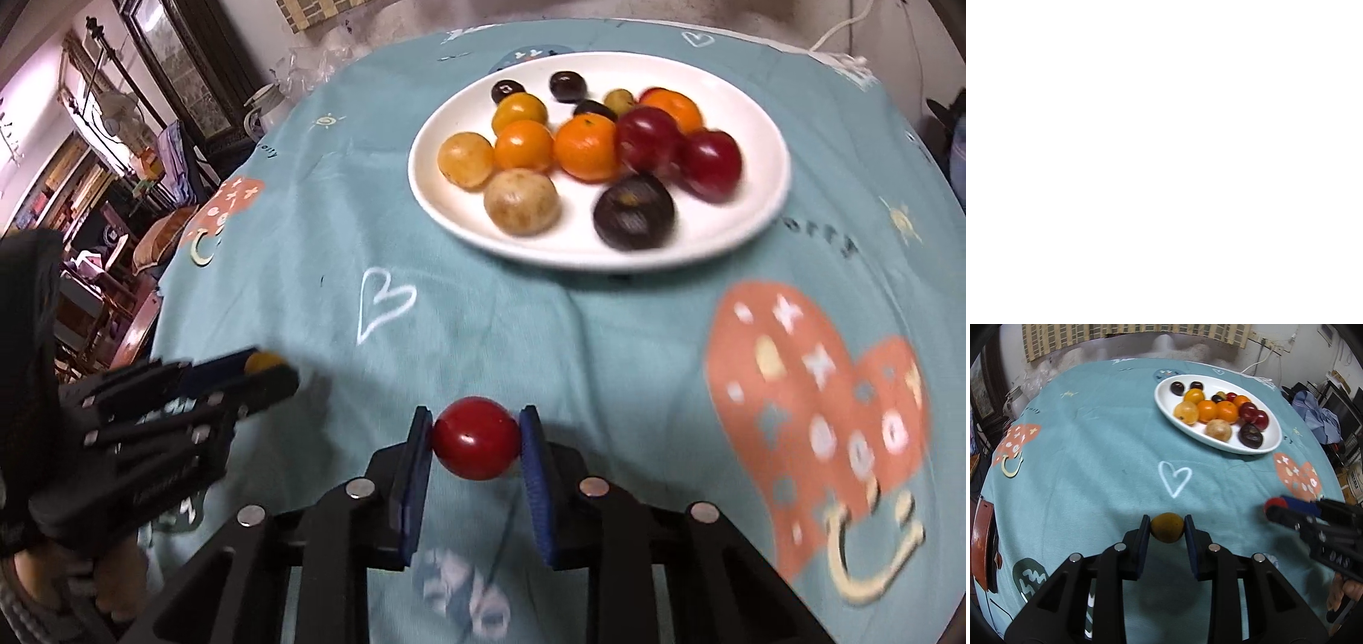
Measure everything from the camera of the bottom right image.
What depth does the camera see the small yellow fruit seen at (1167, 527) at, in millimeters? 107 millimeters
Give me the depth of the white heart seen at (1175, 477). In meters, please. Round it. 0.18 meters
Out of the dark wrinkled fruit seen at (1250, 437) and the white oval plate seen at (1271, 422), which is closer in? The dark wrinkled fruit
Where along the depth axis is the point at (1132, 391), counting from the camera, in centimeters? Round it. 28 centimeters
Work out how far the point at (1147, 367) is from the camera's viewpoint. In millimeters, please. 350 millimeters
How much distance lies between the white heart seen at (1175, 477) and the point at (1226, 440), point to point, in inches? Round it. 4 inches
